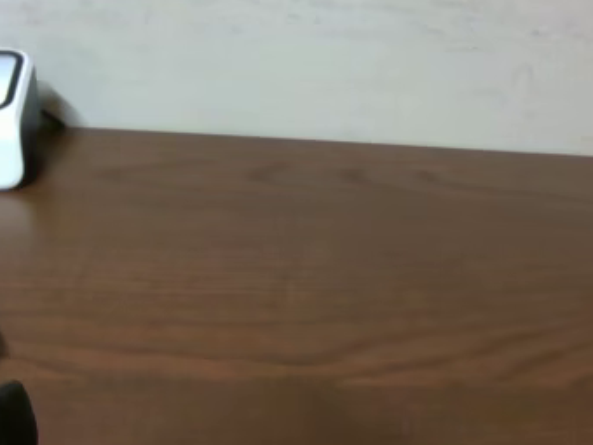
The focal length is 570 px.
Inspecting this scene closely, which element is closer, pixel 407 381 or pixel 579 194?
pixel 407 381

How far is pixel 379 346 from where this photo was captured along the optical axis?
13.68 inches

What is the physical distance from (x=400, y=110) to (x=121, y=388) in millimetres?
420

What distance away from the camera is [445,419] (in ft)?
0.990

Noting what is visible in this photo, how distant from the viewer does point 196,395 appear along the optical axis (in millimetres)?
307

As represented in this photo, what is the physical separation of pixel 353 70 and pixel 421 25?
0.081 meters

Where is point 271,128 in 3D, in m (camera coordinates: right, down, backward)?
(-0.027, -0.101, -0.613)

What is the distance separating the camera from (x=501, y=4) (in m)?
0.556

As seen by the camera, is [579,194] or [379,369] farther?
[579,194]

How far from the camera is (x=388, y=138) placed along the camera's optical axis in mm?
623

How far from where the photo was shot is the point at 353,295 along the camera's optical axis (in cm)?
38.9

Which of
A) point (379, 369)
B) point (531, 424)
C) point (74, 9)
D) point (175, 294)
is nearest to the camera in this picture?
point (531, 424)

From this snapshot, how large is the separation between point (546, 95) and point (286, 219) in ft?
1.103

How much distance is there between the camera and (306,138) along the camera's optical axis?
0.620m

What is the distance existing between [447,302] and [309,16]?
32.1cm

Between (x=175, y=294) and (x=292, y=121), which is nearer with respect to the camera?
(x=175, y=294)

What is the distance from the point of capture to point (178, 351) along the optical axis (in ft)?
1.097

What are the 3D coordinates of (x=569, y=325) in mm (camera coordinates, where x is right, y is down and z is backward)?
(184, 70, -375)

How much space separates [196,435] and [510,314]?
0.224 m

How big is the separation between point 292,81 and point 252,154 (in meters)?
0.088

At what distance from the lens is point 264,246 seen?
0.434 meters

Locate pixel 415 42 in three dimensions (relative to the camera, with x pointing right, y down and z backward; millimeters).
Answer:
(122, -183, -573)

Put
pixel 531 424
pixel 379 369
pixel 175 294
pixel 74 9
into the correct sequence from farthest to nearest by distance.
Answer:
pixel 74 9 > pixel 175 294 > pixel 379 369 > pixel 531 424
